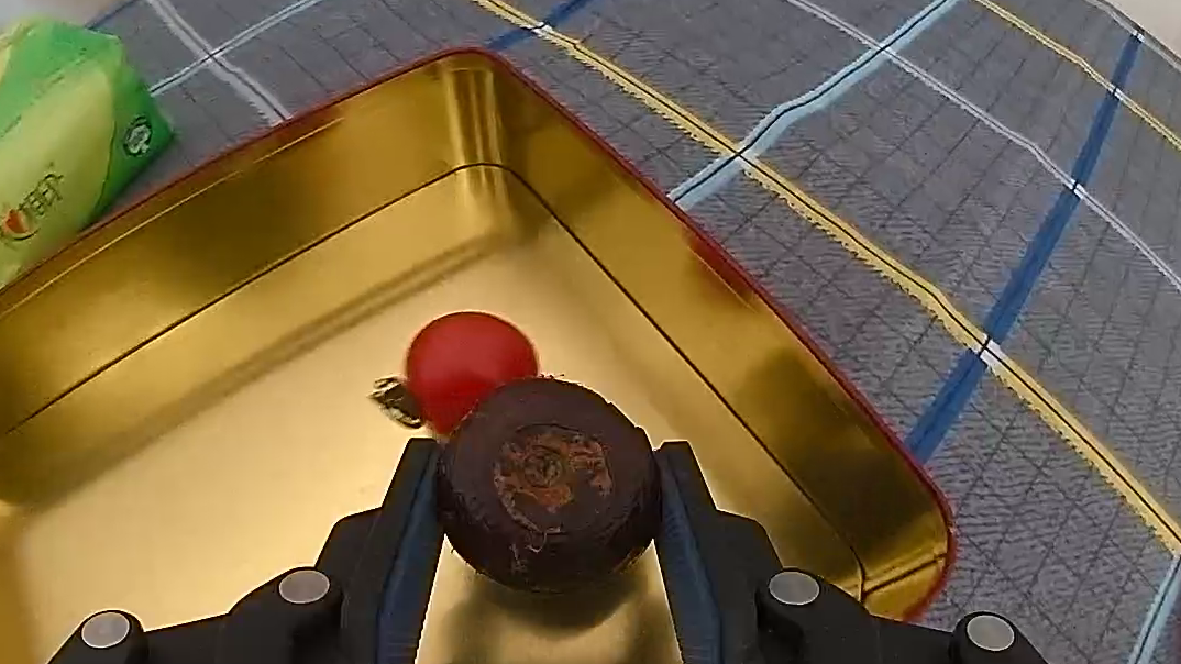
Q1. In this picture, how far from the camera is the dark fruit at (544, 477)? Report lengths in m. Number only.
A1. 0.105

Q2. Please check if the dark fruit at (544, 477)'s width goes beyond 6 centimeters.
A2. No.

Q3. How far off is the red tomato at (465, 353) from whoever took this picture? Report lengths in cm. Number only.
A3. 15.6

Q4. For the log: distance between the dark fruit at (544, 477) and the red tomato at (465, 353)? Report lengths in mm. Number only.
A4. 55

